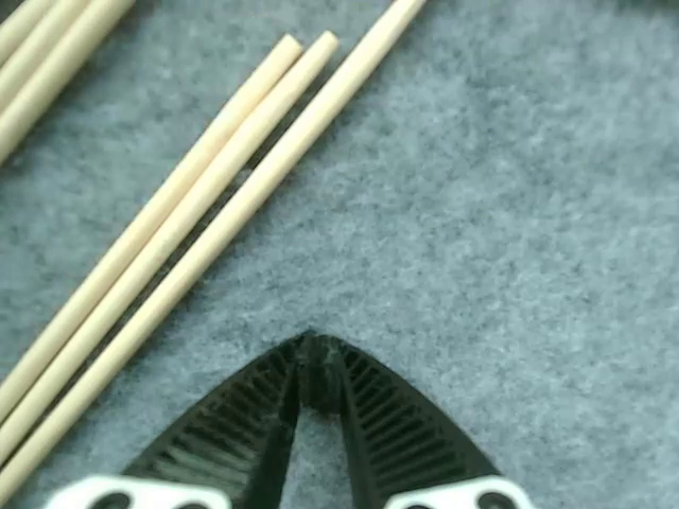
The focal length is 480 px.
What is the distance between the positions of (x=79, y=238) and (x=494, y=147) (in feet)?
0.33

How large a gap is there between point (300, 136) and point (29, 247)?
71 millimetres

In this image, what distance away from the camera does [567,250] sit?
11.0cm

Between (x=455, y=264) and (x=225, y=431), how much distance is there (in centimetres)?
6.1

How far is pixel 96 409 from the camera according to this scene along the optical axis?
12.1 centimetres

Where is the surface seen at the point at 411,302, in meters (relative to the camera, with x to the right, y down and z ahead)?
(0.014, 0.011, 0.113)

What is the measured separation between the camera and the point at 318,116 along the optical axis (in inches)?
4.06

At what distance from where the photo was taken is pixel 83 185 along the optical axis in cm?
11.2

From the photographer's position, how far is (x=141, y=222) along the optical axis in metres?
0.11

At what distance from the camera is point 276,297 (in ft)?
0.38

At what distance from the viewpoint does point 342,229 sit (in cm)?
11.1

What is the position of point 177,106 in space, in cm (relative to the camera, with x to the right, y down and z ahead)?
(-3.9, -3.4, 10.9)

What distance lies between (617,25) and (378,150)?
0.06 metres

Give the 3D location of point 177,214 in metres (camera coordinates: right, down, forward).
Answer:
(-0.039, -0.009, 0.107)

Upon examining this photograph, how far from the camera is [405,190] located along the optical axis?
110 mm

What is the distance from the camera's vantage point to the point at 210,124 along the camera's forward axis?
109 millimetres

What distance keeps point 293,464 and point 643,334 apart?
9.0cm
